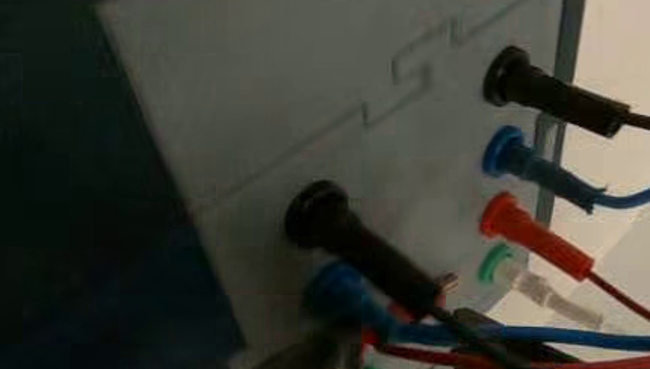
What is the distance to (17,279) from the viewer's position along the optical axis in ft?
0.287

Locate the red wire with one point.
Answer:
(626, 366)

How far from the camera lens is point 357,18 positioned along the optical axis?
0.352ft

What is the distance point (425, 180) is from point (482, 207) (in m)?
0.032

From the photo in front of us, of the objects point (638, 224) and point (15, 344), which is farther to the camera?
point (638, 224)

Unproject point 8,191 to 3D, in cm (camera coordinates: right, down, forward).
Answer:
(-3.9, 0.1, 8.1)

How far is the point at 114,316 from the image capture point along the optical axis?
0.334 feet

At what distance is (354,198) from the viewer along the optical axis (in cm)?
12.9

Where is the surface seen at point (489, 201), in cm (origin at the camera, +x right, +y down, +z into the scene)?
(4.4, 0.5, 17.0)

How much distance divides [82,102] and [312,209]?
47mm

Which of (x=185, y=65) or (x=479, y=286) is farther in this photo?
(x=479, y=286)

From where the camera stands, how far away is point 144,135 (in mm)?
90

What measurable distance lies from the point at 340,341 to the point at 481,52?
2.61 inches

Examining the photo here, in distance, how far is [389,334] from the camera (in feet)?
0.441

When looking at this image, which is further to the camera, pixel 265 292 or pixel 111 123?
pixel 265 292

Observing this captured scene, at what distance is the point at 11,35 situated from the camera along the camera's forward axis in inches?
2.89

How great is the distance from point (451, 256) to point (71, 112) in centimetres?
11.3

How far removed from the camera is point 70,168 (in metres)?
0.085
